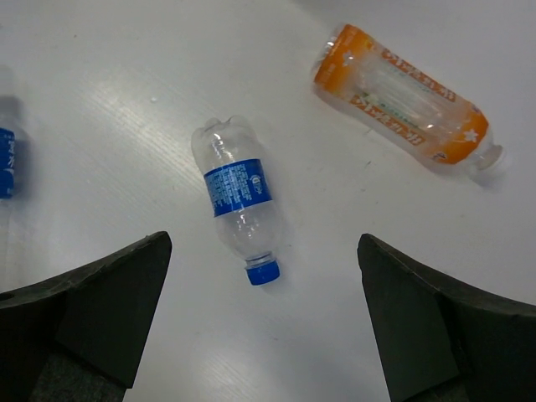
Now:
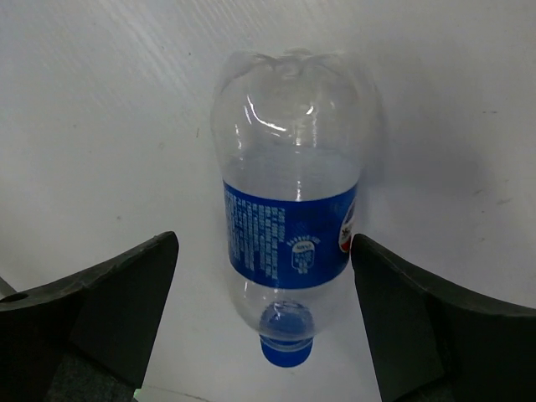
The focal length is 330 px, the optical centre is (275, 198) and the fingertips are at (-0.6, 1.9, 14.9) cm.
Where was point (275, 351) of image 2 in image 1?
[256, 269]
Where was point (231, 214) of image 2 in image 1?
[216, 189]
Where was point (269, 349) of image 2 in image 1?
[253, 271]
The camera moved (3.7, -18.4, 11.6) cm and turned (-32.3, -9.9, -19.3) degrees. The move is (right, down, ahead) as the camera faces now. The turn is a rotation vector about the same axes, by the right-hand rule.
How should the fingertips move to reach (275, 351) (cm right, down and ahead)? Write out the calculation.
In image 1: (256, 269)
Lens distortion: small
Without the rotation = (256, 269) rotated by (32.3, 9.9, 19.3) degrees = (324, 79)
Shift in y = 79 - 351 = -272 px
Pixels from centre = 79 - 198 = -119 px
Depth = (focal length * move down - pixels from centre * move ahead) / shift = (330 * (-18.4) - (-119) * 11.6) / (-272) = (-6072 - (-1380.4)) / (-272) = -4691.6 / (-272) = 17.2 cm
Right of the camera = (x - centre x) * depth / focal length = (275 - 275) * 17.2 / 330 = 0.0 cm
Down from the camera = (y - centre y) * depth / focal length = (351 - 198) * 17.2 / 330 = 8.0 cm
Offset = (right, down, depth) - fingertips = (0.0, 8.0, 17.2) - (-0.6, 1.9, 14.9) = (0.6, 6.1, 2.3) cm
Is that point where the fingertips would close? no
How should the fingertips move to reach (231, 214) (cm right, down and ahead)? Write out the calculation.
In image 1: (216, 189)
Lens distortion: small
Without the rotation = (216, 189) rotated by (32.3, 9.9, 19.3) degrees = (312, -32)
Shift in y = -32 - 214 = -246 px
Pixels from centre = -32 - 198 = -230 px
Depth = (focal length * move down - pixels from centre * move ahead) / shift = (330 * (-18.4) - (-230) * 11.6) / (-246) = (-6072 - (-2668)) / (-246) = -3404 / (-246) = 13.8 cm
Right of the camera = (x - centre x) * depth / focal length = (231 - 275) * 13.8 / 330 = -1.8 cm
Down from the camera = (y - centre y) * depth / focal length = (214 - 198) * 13.8 / 330 = 0.7 cm
Offset = (right, down, depth) - fingertips = (-1.8, 0.7, 13.8) - (-0.6, 1.9, 14.9) = (-1.2, -1.2, -1.1) cm
Is that point where the fingertips would close? maybe
